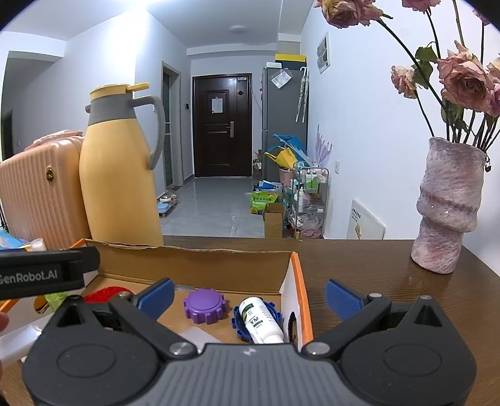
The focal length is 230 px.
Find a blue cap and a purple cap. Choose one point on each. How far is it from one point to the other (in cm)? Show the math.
Blue cap: at (239, 323), depth ≈ 22.8 cm
Purple cap: at (205, 304), depth ≈ 26.3 cm
Offset across the image ≈ 4.3 cm
Depth offset = 26.3 − 22.8 = 3.5 cm
Straight-line distance = √(offset across the image² + depth offset²) = √(4.3² + 3.5²) = 5.5 cm
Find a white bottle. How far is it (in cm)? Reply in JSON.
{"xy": [261, 320], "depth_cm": 20.9}
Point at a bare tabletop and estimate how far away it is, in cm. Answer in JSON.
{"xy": [359, 262], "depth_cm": 38.2}
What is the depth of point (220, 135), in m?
4.157
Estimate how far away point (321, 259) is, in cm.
39.2
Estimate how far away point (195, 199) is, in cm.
333.9
